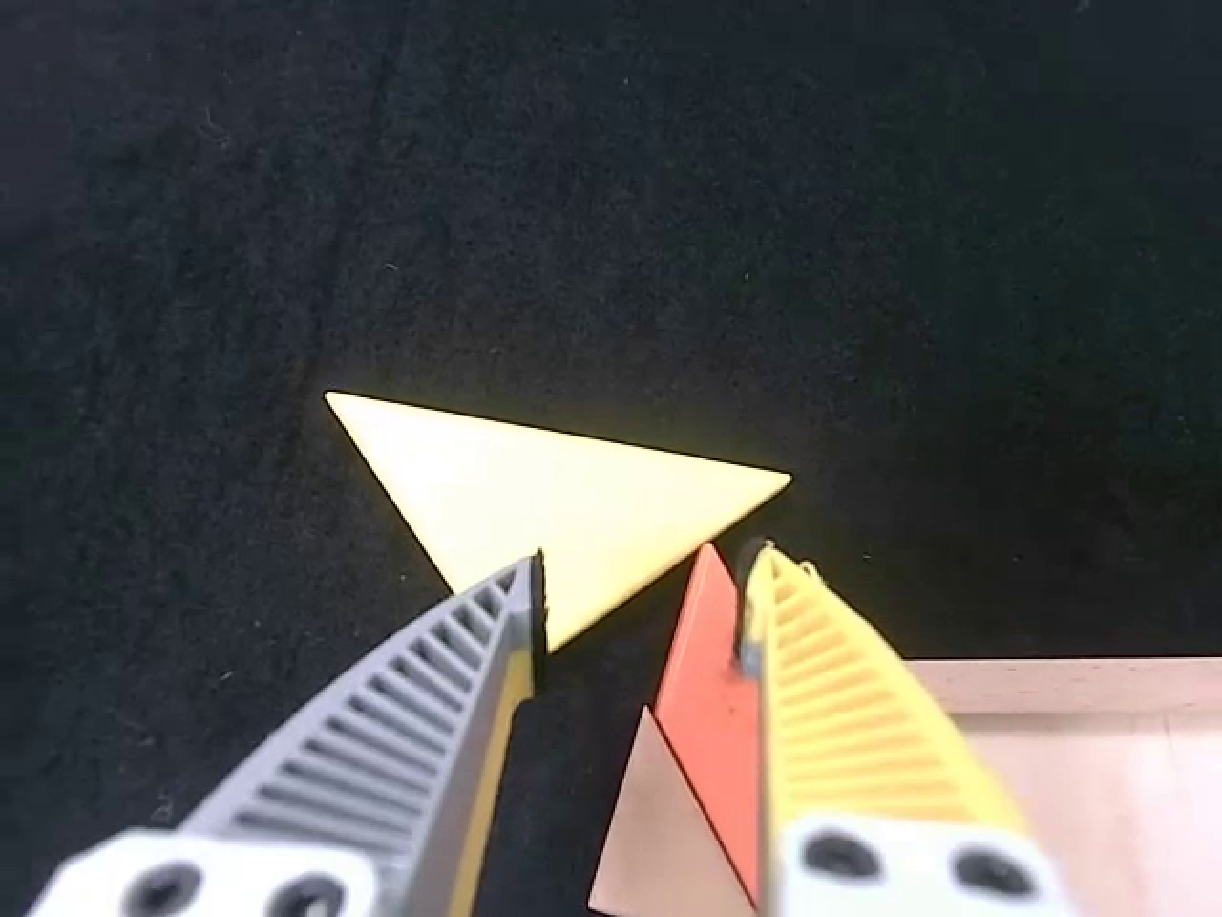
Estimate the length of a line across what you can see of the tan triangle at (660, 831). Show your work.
Actual size ≈ 2.1 cm
Edge pixels: (598, 865), (701, 810)
Size in pixels = √((701 − 598)² + (865 − 810)²) = 117 px
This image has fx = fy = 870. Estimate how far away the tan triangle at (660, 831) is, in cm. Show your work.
Depth = focal length × actual size / size in pixels = 870 × 2.1 / 117 = 15.6 cm
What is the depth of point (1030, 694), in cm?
17.0
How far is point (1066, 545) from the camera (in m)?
0.183
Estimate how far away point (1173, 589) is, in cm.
18.1
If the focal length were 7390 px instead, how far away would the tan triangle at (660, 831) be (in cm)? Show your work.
Depth = focal length × actual size / size in pixels = 7390 × 2.1 / 117 = 132.6 cm
